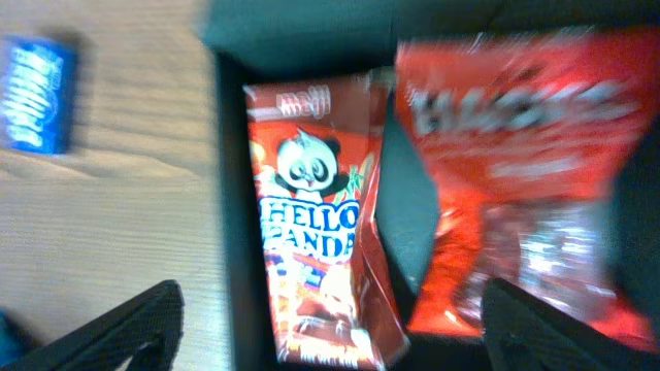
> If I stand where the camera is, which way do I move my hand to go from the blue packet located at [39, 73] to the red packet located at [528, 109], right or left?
right
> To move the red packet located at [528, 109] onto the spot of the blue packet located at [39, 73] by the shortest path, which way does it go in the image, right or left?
left
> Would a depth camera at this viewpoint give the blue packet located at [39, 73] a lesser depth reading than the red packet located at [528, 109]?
no
